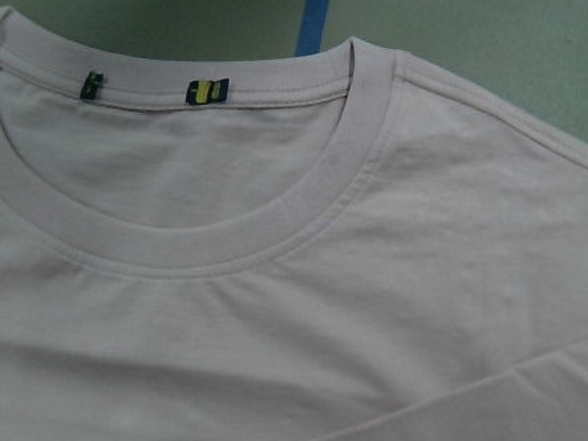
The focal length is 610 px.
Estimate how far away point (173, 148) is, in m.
0.244
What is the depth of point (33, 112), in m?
0.252
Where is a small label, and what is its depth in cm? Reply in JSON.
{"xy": [202, 92], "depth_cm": 25.0}
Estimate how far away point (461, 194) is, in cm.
23.4
